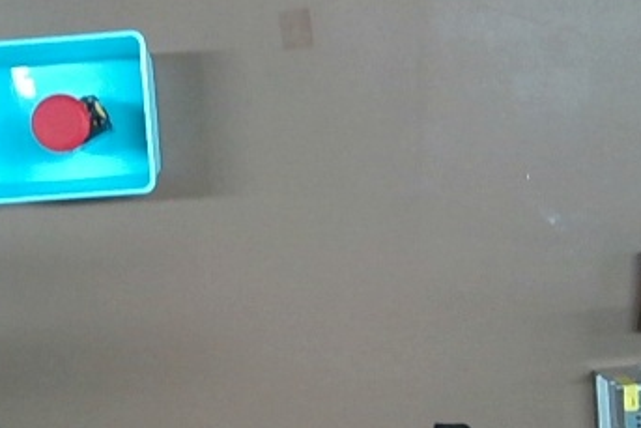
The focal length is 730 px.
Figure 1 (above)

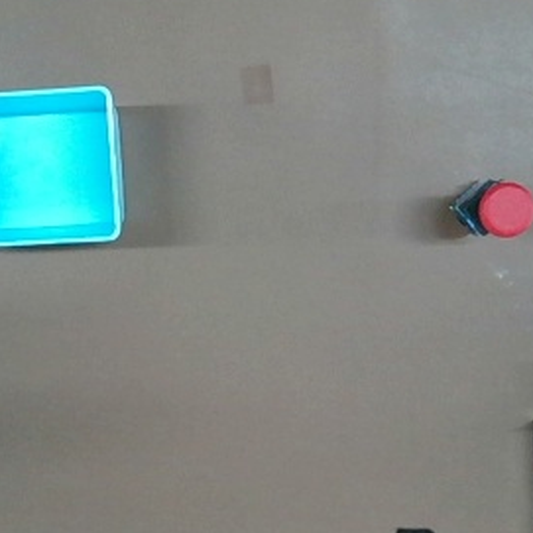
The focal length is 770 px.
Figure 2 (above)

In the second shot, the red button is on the right.
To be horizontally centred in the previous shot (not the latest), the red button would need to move right.
